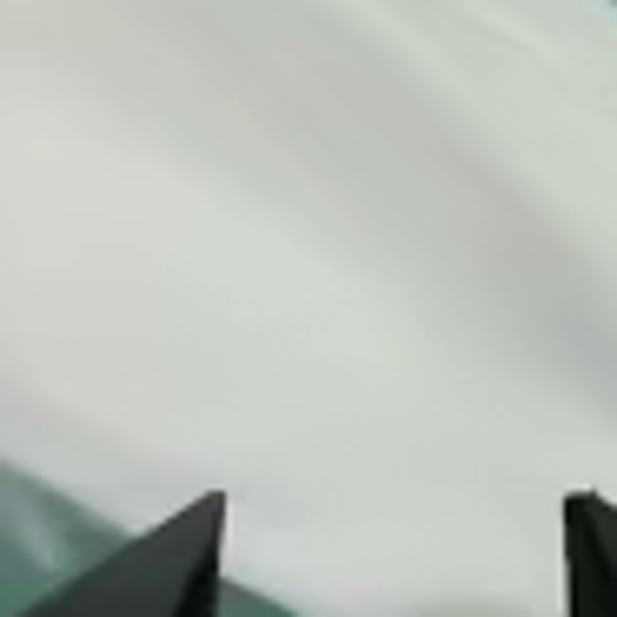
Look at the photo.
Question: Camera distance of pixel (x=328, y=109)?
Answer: 423 millimeters

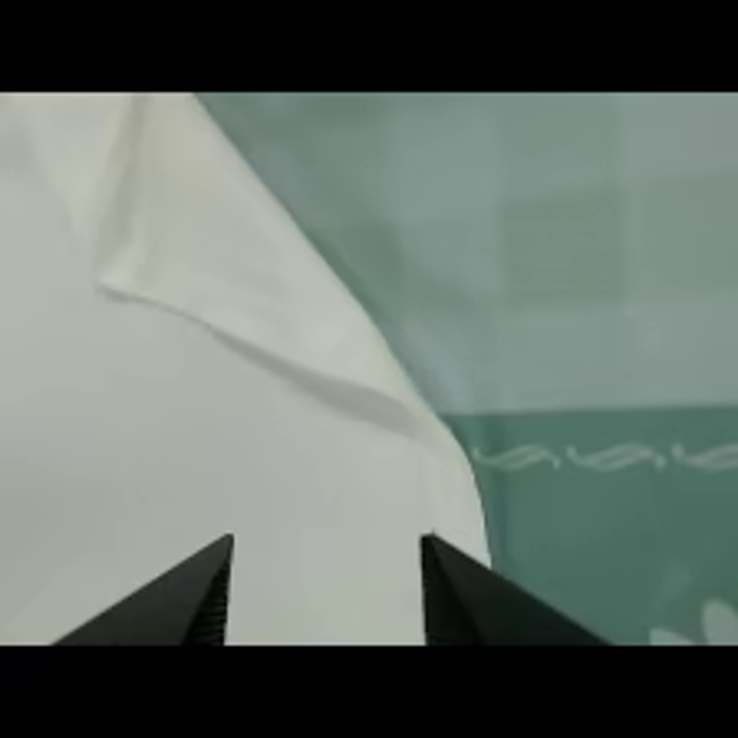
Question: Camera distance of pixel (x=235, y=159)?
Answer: 322 millimeters

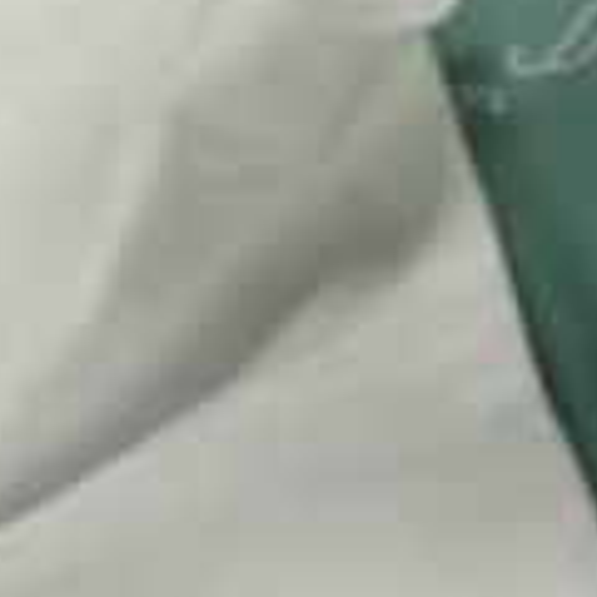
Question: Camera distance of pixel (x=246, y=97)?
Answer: 235 millimeters

